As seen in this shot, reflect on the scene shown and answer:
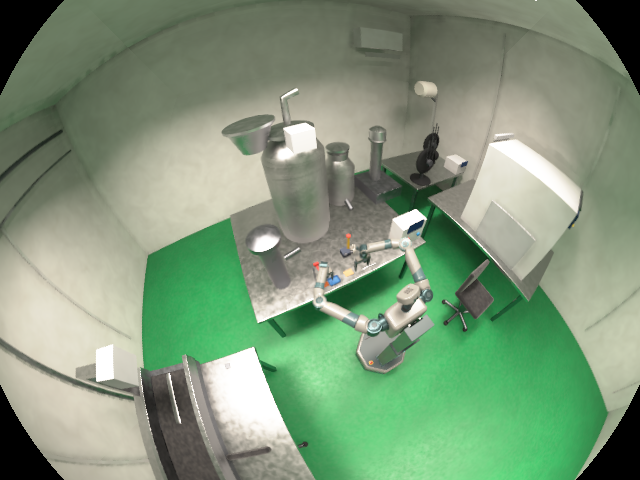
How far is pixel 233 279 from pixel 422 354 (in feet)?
9.597

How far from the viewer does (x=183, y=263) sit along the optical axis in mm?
3410

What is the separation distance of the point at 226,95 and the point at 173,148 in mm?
1217

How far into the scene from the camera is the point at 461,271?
9.283ft

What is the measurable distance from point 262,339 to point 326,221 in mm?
1714

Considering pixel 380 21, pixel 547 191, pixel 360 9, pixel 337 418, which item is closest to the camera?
pixel 547 191

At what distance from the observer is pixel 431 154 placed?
2.709 meters

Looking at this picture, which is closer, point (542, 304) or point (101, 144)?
point (101, 144)

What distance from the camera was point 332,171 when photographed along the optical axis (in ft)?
7.757

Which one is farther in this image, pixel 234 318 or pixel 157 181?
pixel 157 181

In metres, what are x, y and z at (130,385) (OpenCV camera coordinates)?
(-1.176, 0.903, 0.700)

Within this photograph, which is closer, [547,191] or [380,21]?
[547,191]

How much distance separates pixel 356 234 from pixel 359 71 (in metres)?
3.192

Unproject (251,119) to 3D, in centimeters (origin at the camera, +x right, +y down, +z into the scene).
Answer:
(-56.6, -99.5, 148.9)

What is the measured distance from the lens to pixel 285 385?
2067 mm

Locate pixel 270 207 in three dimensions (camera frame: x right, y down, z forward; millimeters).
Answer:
(-685, -450, 2849)

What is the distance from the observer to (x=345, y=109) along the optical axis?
3.554 metres

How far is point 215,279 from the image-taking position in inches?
123.57

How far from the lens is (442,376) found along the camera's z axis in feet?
6.240

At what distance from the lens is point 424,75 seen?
10.021 feet

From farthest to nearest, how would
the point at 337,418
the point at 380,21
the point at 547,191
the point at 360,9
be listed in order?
1. the point at 380,21
2. the point at 360,9
3. the point at 337,418
4. the point at 547,191

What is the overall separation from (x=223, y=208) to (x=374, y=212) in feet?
9.680

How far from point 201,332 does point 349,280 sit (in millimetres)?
2282
